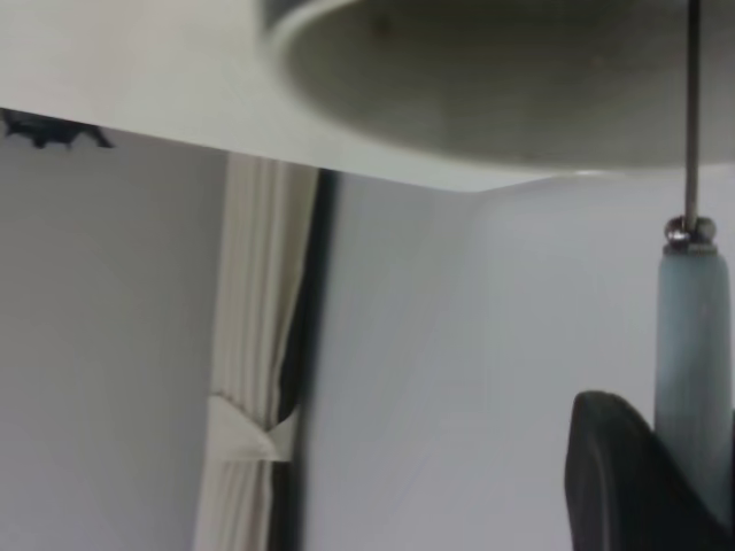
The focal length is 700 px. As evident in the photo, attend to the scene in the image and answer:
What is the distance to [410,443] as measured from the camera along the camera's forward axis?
0.806 m

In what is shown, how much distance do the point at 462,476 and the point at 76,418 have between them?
0.868m

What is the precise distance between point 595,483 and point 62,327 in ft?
4.347

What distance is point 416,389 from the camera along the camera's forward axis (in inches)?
31.53

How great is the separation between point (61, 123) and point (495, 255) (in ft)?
3.084

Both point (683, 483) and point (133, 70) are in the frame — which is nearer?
point (683, 483)

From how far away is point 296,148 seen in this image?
576 millimetres

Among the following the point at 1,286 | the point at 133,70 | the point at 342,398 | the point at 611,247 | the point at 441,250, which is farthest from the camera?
the point at 1,286

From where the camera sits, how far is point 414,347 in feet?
2.679

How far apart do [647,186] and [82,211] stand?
1096 mm

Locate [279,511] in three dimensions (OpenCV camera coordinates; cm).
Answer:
(-16.0, 38.1, 118.3)

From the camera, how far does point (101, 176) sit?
51.99 inches

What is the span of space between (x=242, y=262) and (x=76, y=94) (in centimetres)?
69.6

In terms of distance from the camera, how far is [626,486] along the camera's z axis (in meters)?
0.095

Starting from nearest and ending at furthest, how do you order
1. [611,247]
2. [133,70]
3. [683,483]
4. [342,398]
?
[683,483], [133,70], [611,247], [342,398]

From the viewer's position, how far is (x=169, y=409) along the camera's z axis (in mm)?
1338

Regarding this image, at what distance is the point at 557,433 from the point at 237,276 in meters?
0.756

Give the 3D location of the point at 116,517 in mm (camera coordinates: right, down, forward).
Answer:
(-474, 429, 1303)

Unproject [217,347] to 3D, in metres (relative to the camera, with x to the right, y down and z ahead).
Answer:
(-0.274, 0.111, 1.225)

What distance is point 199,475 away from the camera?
1351mm

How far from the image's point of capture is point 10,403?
4.121 feet

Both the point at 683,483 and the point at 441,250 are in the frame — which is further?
the point at 441,250

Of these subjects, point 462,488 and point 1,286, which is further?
point 1,286
